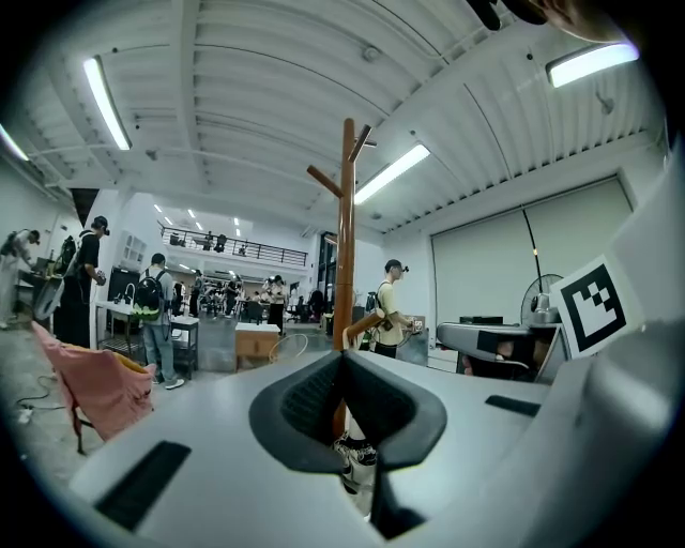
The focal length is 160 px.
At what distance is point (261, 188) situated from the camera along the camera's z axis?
2.578m

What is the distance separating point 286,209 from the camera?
3097 millimetres

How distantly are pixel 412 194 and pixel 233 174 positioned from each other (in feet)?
10.270

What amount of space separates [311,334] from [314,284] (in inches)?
112.13

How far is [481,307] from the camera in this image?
242.8 centimetres

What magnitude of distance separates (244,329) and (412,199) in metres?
3.677

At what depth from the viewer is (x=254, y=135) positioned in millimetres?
1499

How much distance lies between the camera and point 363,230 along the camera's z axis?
161.51 inches

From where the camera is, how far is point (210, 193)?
91.53 inches

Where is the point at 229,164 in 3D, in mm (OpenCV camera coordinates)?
(-1741, -1679, 1908)

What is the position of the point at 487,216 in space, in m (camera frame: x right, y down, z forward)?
(2.637, -1.033, 2.285)

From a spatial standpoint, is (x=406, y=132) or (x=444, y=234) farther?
(x=444, y=234)

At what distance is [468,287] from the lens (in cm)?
265.3

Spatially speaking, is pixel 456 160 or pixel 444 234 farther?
pixel 444 234

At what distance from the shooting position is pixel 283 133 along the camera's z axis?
60.32 inches

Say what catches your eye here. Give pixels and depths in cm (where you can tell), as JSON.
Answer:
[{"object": "rack", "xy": [345, 237], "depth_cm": 31.4}, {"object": "umbrella", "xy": [353, 461]}, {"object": "peg", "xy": [364, 324]}]

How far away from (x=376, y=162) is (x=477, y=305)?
3.028m

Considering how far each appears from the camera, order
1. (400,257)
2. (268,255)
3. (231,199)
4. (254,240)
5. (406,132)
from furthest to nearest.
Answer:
1. (268,255)
2. (254,240)
3. (400,257)
4. (231,199)
5. (406,132)
